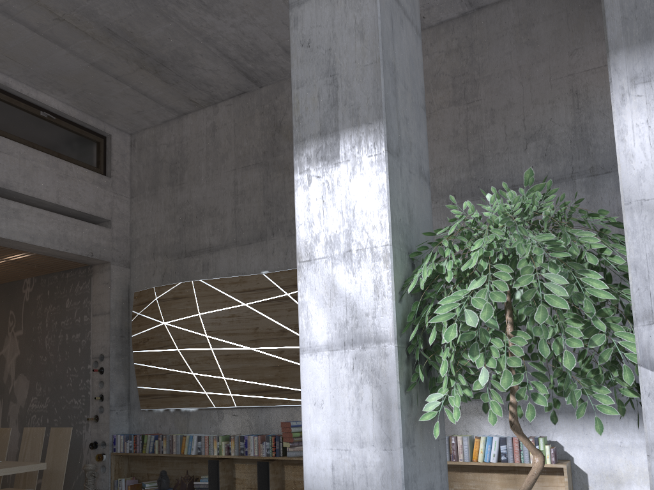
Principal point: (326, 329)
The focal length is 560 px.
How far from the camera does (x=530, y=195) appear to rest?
1981mm

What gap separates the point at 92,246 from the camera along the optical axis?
279 inches

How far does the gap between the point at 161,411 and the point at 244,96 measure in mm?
4048

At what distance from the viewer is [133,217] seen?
764cm

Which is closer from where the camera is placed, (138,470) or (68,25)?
(68,25)

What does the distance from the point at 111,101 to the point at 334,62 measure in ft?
18.8

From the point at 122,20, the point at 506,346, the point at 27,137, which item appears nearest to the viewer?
the point at 506,346

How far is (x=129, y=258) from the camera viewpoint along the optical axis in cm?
760

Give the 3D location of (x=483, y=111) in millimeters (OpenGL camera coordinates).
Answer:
(1501, 2092, -5385)

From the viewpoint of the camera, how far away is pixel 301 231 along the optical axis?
2.21m

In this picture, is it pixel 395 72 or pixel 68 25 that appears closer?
pixel 395 72

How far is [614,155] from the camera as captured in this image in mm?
4794

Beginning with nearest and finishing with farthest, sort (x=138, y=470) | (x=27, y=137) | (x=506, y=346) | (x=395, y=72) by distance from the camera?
(x=506, y=346) → (x=395, y=72) → (x=27, y=137) → (x=138, y=470)

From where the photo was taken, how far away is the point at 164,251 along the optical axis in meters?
7.30

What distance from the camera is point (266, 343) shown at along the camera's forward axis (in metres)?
6.29

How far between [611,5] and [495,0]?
431 cm

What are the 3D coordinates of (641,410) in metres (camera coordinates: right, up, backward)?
(2.55, -0.66, -4.54)

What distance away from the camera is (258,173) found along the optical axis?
6.65 metres

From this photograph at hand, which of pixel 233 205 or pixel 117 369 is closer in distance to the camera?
pixel 233 205

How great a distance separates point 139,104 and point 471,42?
13.3 feet

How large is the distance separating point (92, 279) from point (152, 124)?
223cm

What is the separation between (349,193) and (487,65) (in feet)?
13.5

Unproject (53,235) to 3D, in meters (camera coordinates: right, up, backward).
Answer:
(-3.23, 1.11, -6.62)
